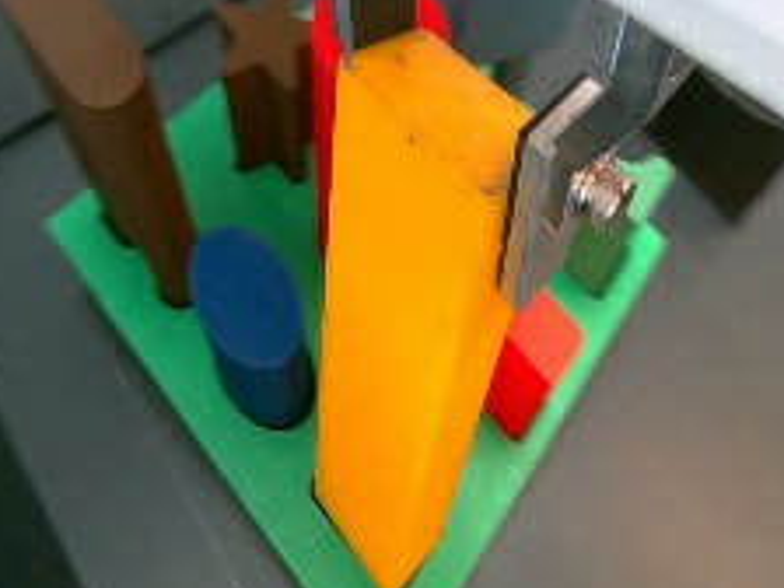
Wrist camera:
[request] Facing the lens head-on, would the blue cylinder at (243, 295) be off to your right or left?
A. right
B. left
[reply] A
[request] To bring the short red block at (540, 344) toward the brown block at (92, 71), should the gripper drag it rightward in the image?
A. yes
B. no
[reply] B
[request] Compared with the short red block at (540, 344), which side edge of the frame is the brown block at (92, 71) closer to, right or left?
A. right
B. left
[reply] B
